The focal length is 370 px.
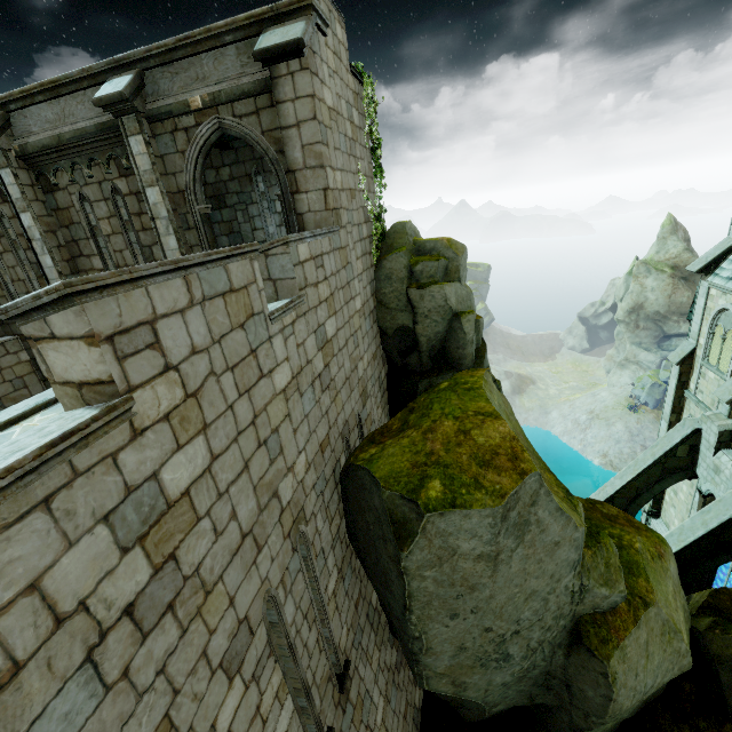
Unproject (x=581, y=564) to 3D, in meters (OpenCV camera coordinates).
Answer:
(3.61, 3.33, 6.14)

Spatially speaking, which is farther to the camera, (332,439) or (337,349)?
(337,349)

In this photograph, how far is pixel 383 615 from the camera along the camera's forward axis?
345 inches

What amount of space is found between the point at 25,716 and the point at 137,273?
106 inches

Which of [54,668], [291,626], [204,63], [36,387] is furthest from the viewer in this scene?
[36,387]

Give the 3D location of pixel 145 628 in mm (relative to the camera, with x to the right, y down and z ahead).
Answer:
(-1635, 1950, 2719)

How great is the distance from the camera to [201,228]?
7848 mm

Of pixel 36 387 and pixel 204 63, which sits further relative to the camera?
pixel 36 387

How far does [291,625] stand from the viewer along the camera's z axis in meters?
4.85

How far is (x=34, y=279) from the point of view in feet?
32.9

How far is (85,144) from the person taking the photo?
25.7 ft

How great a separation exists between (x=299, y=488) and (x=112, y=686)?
2874mm

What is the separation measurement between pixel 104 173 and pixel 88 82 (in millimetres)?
1628

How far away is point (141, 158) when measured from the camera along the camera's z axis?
7.41 meters

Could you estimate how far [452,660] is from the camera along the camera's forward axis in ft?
18.6

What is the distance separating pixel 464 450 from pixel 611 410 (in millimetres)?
68734

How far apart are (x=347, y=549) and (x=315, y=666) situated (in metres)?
1.90

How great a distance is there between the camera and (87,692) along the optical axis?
2301mm

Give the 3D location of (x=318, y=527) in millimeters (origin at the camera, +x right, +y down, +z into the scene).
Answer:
(-753, 2568, 5809)

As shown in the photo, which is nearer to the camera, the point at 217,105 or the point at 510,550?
the point at 510,550

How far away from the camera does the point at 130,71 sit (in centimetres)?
698

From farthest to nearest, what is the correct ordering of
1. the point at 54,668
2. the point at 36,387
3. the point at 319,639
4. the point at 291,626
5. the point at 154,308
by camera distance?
the point at 36,387 → the point at 319,639 → the point at 291,626 → the point at 154,308 → the point at 54,668

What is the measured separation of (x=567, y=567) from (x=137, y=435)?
644 centimetres
